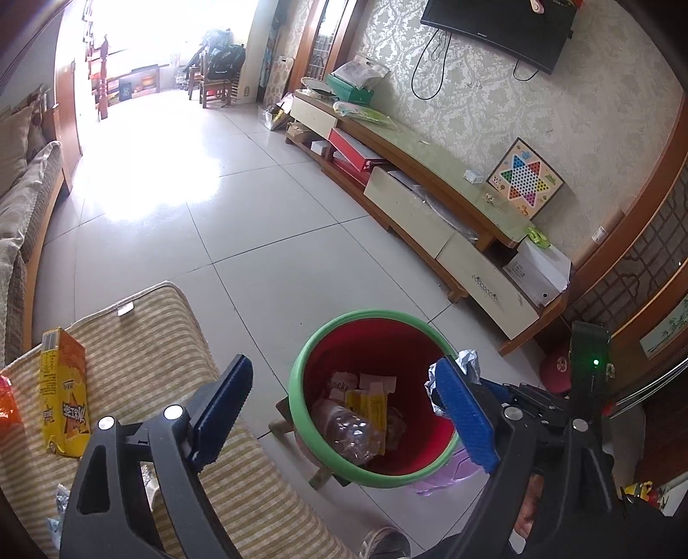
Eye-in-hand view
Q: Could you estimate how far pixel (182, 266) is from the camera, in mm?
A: 825mm
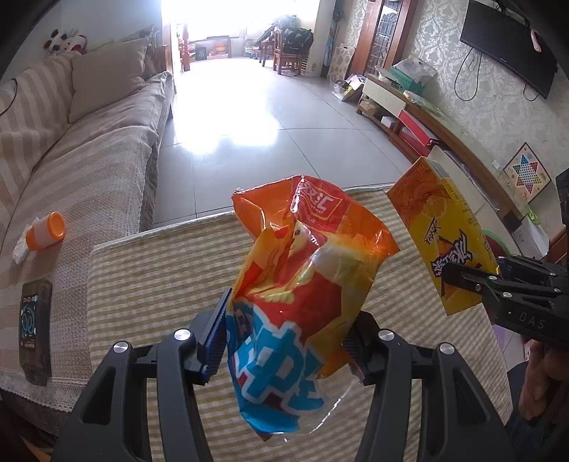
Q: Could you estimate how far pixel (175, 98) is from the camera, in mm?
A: 1545mm
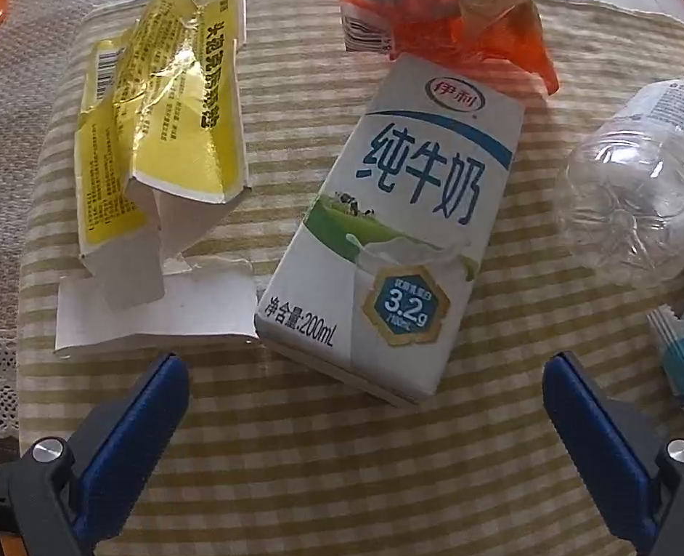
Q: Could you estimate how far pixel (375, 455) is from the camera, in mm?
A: 141mm
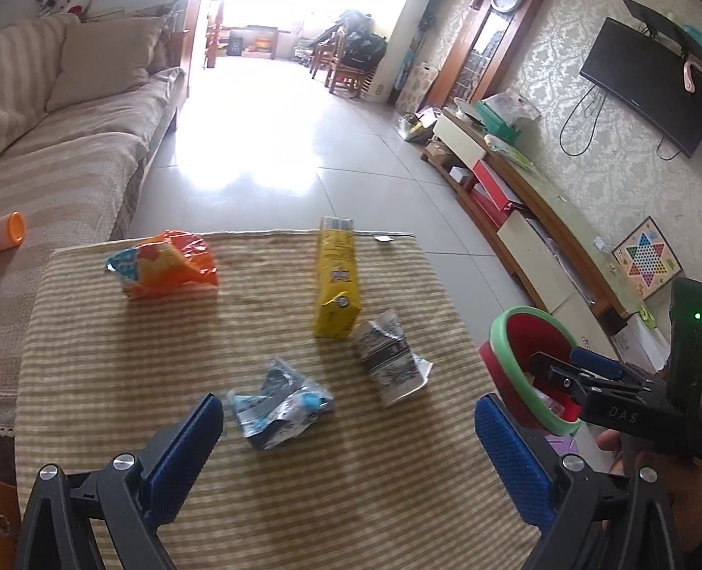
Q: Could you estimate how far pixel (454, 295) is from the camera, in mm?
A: 1149mm
